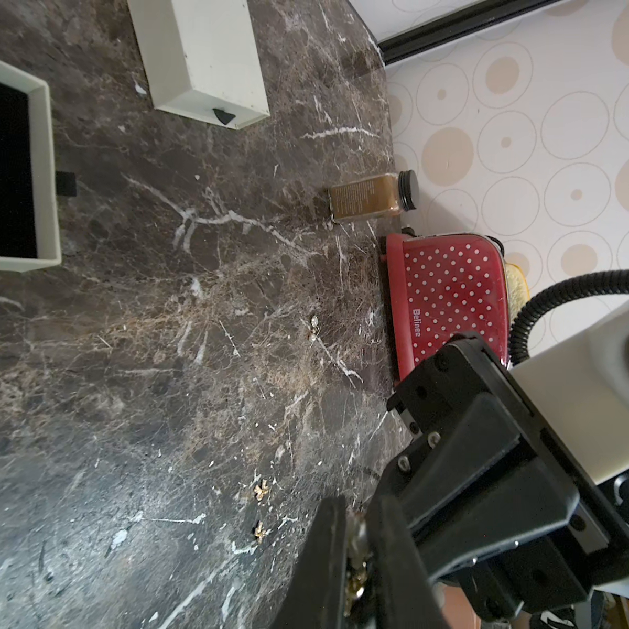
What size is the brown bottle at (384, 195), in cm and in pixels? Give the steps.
True size ≈ 10.8 cm
Endpoints: (331, 203), (418, 190)
Size in pixels = √((418 - 331)² + (203 - 190)²) = 88 px
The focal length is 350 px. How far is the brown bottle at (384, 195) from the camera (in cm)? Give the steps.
Depth = focal length × true size / size in pixels = 350 × 10.8 / 88 = 43.0 cm
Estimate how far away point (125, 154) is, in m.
0.213
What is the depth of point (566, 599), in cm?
13.6
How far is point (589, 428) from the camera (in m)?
0.134
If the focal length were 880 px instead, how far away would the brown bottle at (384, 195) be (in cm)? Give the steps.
Depth = focal length × true size / size in pixels = 880 × 10.8 / 88 = 108.0 cm
